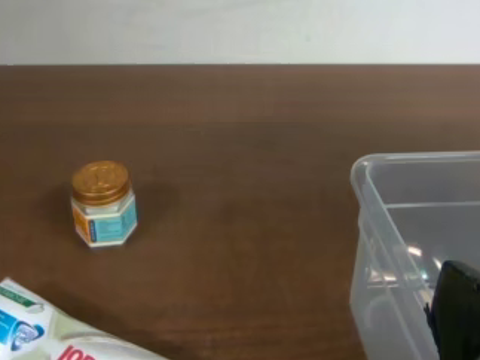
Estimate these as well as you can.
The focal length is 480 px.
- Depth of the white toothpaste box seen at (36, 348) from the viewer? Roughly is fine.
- 0.24 m
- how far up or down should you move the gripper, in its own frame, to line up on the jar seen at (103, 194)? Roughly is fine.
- 0.11 m down
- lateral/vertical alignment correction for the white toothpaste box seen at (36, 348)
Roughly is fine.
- 0.08 m left; 0.13 m down
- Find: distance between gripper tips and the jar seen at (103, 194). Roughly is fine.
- 0.24 m
